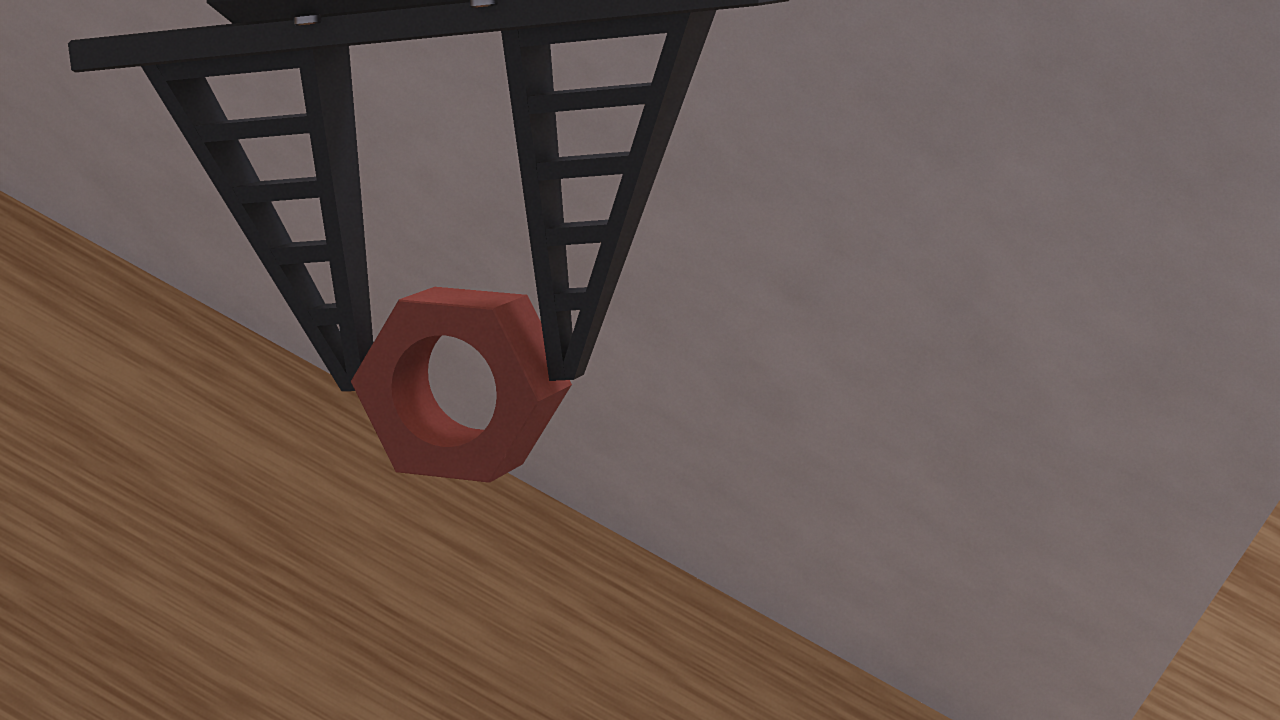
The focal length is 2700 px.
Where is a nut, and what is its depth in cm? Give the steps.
Location: (414, 406)
Endpoints: (416, 293), (505, 473)
Size in the image = √((505 − 416)² + (473 − 293)²) = 201 px
Actual size ≈ 3.6 cm
Depth = focal length × actual size ÷ size in the image = 2700 × 3.6 ÷ 201 = 48.4 cm
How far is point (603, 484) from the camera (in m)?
1.604
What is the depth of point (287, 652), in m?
1.626
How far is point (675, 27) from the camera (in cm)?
46.4
